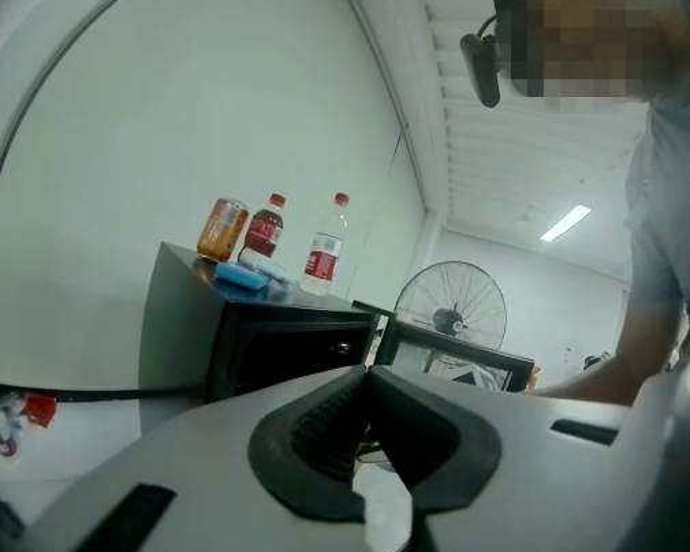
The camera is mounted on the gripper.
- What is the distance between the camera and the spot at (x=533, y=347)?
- It's about 278.7 cm away.
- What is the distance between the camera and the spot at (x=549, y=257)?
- It's about 291.2 cm away.
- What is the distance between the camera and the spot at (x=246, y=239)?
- It's about 34.9 cm away.
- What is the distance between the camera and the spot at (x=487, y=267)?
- It's about 331.8 cm away.
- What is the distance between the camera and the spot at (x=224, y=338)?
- It's about 16.8 cm away.
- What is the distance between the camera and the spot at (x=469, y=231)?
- It's about 342.5 cm away.
